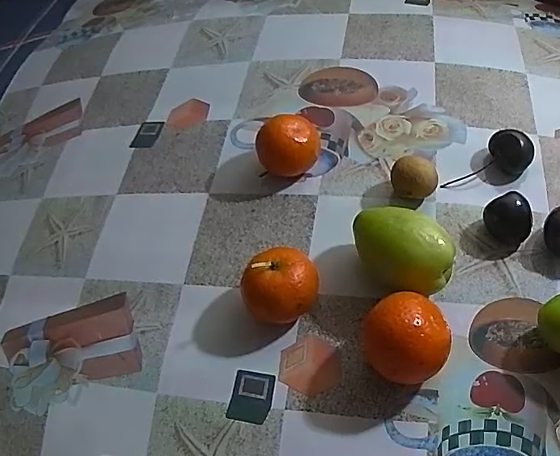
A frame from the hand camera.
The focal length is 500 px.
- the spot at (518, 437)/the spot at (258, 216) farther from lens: The spot at (258, 216)
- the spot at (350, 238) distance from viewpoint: 10 inches
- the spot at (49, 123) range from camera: 15 inches
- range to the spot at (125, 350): 10 inches
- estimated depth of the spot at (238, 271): 10 inches
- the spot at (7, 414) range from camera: 10 inches
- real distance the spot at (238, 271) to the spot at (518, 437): 7 inches
